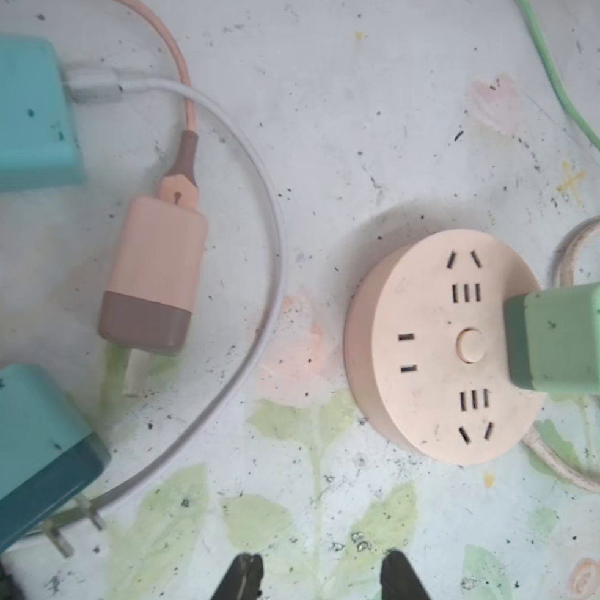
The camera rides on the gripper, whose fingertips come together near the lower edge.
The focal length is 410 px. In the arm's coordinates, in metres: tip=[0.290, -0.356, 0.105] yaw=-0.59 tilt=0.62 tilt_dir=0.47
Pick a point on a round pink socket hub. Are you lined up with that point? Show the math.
Round pink socket hub: pixel (435, 346)
Where the gripper would land if lowered straight down: (248, 482)
Error right in the picture ≈ 0.076 m
Error up in the picture ≈ 0.056 m
Picture right, in the arm's axes = (cos(yaw), sin(yaw)) = (cos(-0.59), sin(-0.59)) = (0.831, -0.556)
Picture up, in the arm's axes = (-sin(yaw), cos(yaw)) = (0.556, 0.831)
Move = error right × picture right + error up × picture up = 0.076 × (0.831, -0.556) + 0.056 × (0.556, 0.831) = (0.094, 0.004) m
Target = tip + move = (0.290, -0.356) + (0.094, 0.004) = (0.384, -0.352) m
Length of the move = √(0.094² + 0.004²) = 0.094 m
Lined up (within 0.02 m)? 0.094 ≥ 0.02, so no
